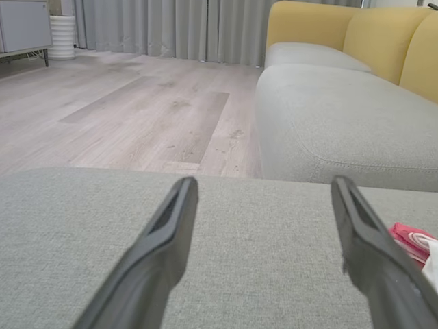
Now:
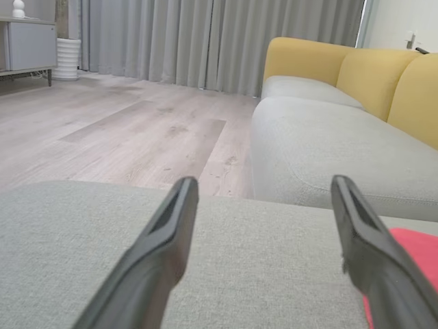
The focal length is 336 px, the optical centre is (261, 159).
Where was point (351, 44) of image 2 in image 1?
[357, 4]
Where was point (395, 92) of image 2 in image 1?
[406, 54]
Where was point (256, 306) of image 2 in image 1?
[270, 315]
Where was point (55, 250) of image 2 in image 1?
[31, 254]
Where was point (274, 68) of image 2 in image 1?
[276, 35]
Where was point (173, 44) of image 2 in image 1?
[170, 16]
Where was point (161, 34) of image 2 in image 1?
[158, 5]
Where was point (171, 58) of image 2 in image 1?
[169, 30]
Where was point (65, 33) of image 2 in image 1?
[58, 9]
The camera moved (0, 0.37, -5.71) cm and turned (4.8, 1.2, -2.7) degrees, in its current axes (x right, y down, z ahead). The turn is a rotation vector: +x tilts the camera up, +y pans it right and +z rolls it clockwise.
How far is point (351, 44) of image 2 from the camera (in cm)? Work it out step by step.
In image 1: (357, 4)
Lens distortion: small
Corrected for the turn = (357, 4) rotated by (-4.8, -1.2, 2.7) degrees = (353, 42)
Parallax in x = 353 - 351 = 2 px, too small to triangulate
Estimated depth: about 351.2 cm
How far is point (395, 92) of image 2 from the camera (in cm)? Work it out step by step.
In image 1: (406, 54)
Lens distortion: small
Corrected for the turn = (406, 54) rotated by (-4.8, -1.2, 2.7) degrees = (399, 91)
Parallax in x = 399 - 395 = 4 px, too small to triangulate
Estimated depth: about 168.4 cm
